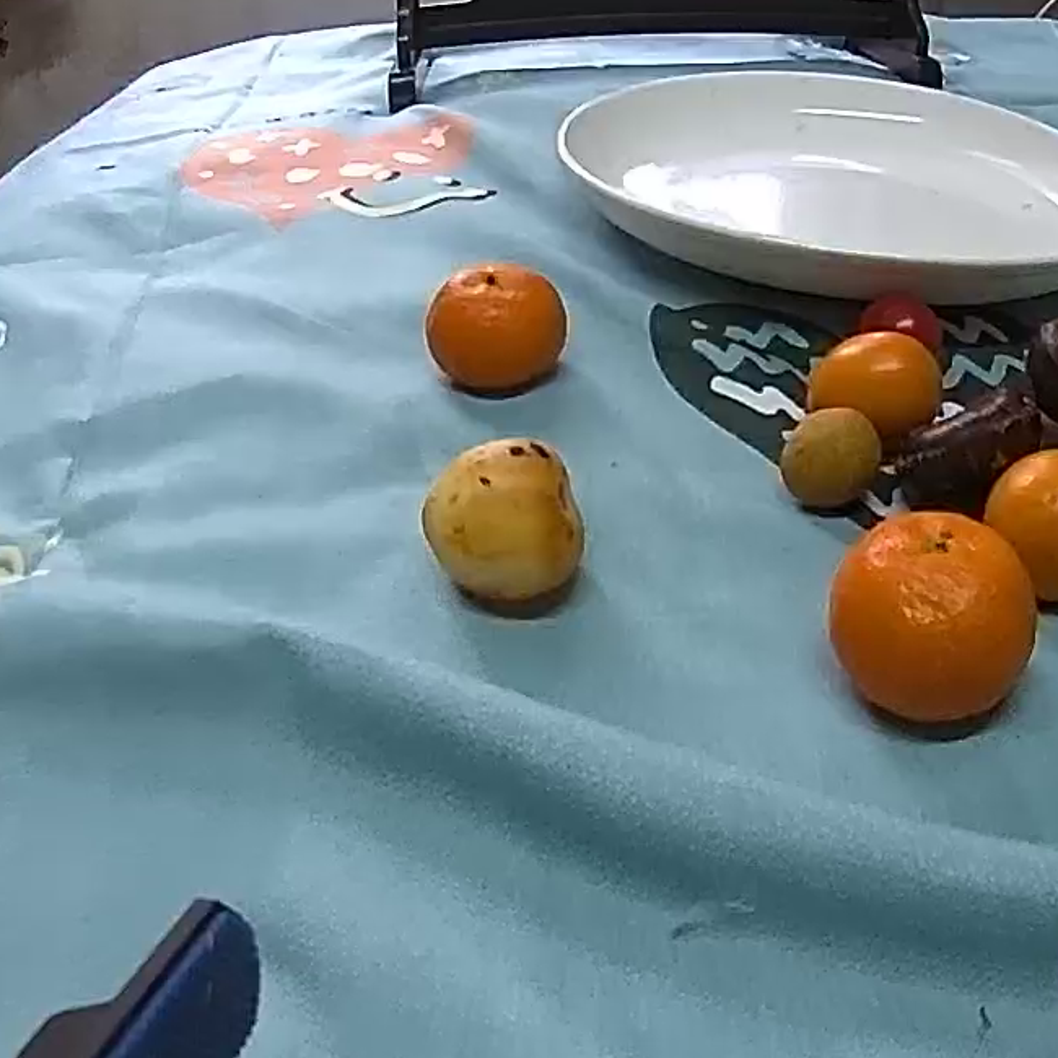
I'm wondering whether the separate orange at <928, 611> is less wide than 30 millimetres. No
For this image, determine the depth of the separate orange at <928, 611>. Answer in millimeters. 198 millimetres
